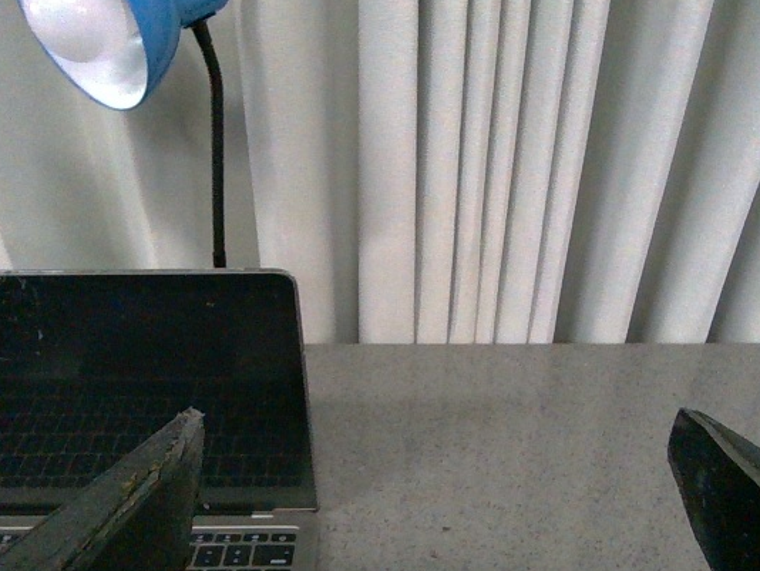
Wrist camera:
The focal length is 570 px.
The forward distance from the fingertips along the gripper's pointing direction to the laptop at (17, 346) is 17.7 cm.
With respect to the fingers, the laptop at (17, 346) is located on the left.
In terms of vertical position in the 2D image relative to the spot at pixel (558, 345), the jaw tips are further down.
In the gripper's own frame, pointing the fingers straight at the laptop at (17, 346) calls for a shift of 20.7 cm to the left and 10.6 cm down.
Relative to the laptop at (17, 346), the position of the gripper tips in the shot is lower.
